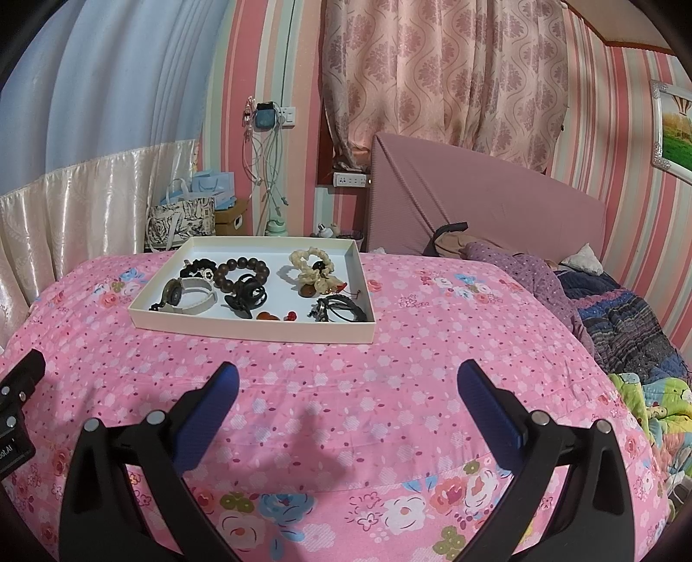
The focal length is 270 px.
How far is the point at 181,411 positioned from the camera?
0.206ft

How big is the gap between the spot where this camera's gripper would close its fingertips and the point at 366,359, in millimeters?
174

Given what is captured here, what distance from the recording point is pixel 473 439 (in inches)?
7.93

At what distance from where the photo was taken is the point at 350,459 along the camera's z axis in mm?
187

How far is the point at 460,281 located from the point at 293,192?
0.906m

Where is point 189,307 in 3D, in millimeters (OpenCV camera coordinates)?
(-210, 31, 310)

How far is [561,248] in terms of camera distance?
52.00 inches

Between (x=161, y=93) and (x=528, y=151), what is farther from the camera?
(x=528, y=151)

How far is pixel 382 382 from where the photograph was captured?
0.872 ft

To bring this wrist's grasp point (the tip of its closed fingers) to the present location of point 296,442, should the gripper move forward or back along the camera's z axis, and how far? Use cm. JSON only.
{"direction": "forward", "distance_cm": 6.9}

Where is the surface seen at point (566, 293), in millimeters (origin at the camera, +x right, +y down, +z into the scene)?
(1068, 48, 968)

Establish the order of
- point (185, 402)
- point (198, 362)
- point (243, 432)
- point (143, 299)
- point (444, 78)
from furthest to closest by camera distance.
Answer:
point (444, 78), point (143, 299), point (198, 362), point (243, 432), point (185, 402)

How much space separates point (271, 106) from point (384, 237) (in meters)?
0.755

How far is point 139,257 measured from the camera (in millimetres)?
445

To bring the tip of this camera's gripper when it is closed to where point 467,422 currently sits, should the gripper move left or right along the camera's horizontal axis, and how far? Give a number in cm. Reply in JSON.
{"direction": "right", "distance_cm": 11.9}

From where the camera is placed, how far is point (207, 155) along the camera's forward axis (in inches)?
38.79

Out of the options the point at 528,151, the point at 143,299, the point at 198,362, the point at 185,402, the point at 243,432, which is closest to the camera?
the point at 185,402

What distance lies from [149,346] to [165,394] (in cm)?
8.6

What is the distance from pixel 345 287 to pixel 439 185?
0.922 m

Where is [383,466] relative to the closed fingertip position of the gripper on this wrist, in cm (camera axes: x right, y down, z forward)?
(2.9, 11.5, 5.4)

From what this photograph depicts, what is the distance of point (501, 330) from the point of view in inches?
13.60

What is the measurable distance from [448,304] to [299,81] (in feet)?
3.535

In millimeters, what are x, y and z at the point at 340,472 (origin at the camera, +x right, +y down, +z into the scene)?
(-5, 152, 176)

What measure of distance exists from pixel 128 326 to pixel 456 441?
0.427m

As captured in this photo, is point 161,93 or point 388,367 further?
point 161,93

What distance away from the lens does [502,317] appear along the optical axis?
375 millimetres

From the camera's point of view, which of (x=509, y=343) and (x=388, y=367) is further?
(x=509, y=343)
